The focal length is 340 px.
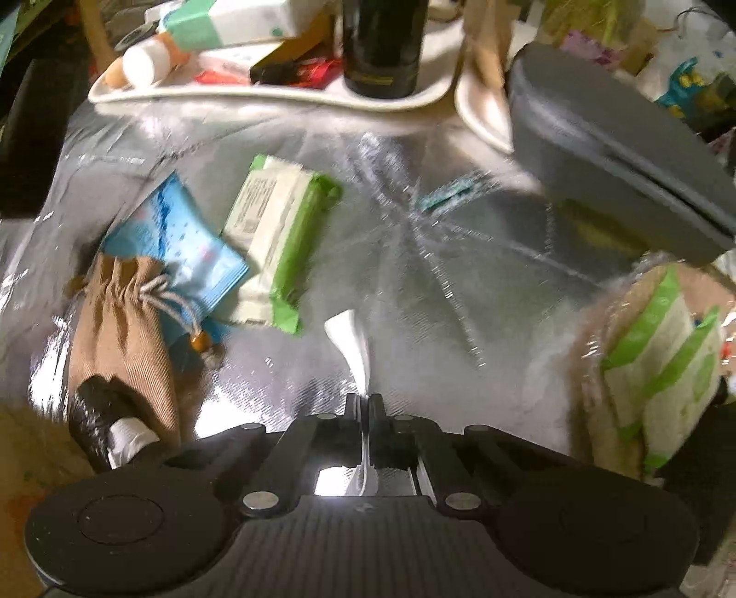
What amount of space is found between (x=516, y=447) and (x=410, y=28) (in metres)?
0.26

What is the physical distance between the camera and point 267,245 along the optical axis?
17.9 cm

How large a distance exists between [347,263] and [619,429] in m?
0.19

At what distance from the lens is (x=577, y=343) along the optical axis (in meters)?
0.19

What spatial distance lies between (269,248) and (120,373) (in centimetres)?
10.8

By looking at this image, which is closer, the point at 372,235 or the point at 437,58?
the point at 372,235

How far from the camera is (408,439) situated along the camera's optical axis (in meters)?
0.09

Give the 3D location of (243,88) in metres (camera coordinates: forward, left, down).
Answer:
(0.231, 0.103, -0.196)

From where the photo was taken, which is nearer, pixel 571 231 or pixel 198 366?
pixel 198 366

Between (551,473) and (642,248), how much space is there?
23.5 centimetres

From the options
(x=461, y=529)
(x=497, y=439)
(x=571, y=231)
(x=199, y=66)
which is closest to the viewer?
(x=461, y=529)

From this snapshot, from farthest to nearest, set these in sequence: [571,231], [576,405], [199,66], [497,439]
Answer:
[199,66] > [571,231] > [576,405] > [497,439]

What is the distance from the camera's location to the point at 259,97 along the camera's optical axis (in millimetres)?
249

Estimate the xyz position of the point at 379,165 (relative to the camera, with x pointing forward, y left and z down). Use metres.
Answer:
(0.223, -0.010, -0.107)

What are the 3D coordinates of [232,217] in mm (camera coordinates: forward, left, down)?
(186, 77, -60)

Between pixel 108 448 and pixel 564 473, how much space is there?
7.24 inches

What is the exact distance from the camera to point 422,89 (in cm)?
23.9

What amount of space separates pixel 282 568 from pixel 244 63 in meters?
0.33

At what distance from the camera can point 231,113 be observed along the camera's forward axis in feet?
0.80

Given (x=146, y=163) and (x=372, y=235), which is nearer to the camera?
(x=372, y=235)

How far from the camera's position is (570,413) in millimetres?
176

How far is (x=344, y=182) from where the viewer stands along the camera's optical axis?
21.8 cm

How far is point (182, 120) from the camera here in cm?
24.4
